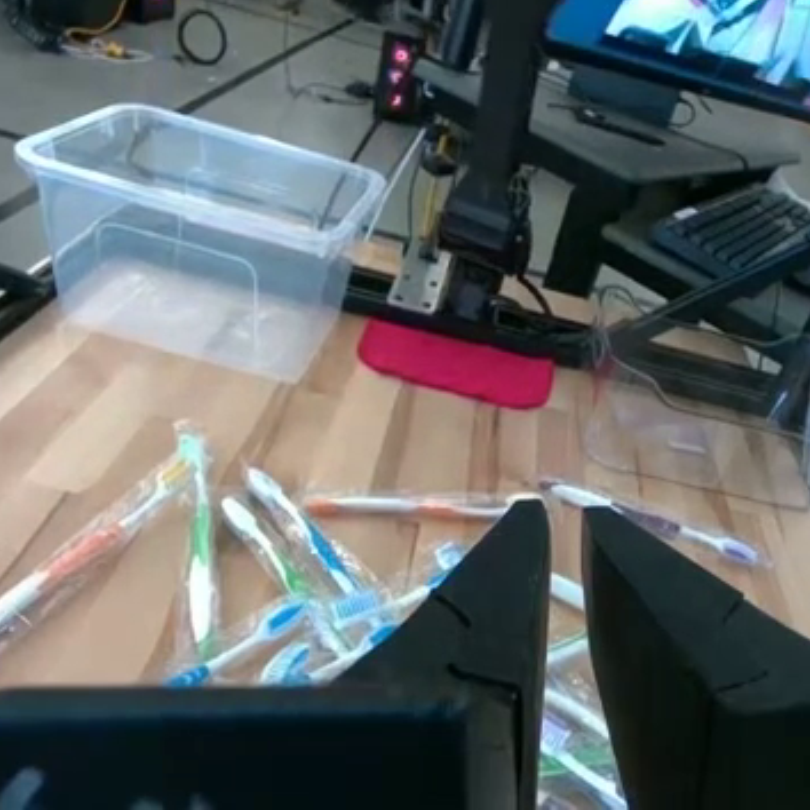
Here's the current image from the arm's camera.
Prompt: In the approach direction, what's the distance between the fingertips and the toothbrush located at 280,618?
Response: 267 millimeters.

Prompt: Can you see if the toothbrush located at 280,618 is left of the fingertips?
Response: Yes.

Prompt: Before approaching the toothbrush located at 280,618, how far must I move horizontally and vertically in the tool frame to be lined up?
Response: 139 millimeters left; 211 millimeters down.

